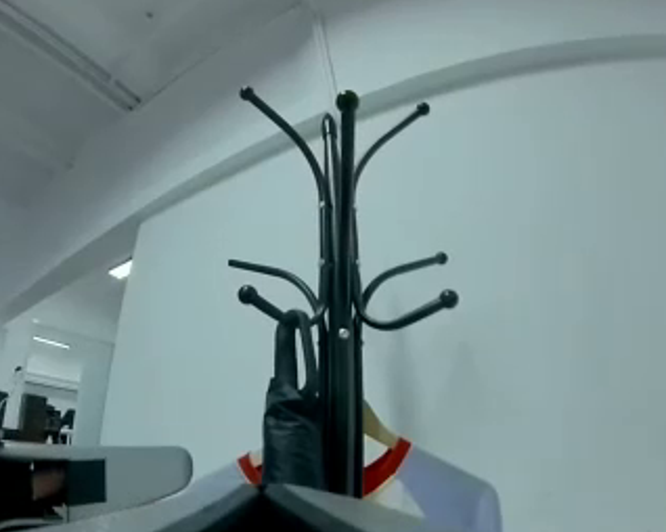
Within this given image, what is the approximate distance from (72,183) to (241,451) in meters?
3.10

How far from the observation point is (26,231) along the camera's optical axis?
2.77 metres

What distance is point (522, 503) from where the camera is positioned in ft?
1.44

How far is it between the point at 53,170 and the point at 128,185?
2.37 metres

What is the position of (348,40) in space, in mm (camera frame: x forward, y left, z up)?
(1270, -101, 962)

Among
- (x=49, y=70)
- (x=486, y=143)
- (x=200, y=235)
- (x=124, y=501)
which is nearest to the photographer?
(x=124, y=501)

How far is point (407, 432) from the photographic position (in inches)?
22.70

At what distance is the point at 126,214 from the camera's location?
1471 millimetres

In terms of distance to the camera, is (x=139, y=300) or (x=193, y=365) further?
(x=139, y=300)

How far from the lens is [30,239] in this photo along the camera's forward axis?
8.221 ft

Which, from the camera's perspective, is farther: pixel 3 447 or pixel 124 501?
pixel 124 501

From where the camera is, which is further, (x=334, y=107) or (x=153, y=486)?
(x=334, y=107)

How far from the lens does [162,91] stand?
2.16m

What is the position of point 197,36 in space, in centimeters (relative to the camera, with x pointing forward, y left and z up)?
(192.2, 85.9, 167.2)

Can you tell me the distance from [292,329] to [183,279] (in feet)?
2.96

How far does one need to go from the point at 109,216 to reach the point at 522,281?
6.417ft

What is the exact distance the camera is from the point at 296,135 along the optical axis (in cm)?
49.9

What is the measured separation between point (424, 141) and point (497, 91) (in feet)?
0.96

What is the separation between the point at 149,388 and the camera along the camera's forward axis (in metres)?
0.92

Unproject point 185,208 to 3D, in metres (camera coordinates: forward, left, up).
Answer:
(1.314, 0.644, 0.275)

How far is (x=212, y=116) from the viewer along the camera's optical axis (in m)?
1.52

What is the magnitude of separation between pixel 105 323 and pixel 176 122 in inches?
129.63

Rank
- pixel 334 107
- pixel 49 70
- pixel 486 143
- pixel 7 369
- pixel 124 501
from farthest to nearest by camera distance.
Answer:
pixel 7 369, pixel 49 70, pixel 334 107, pixel 486 143, pixel 124 501
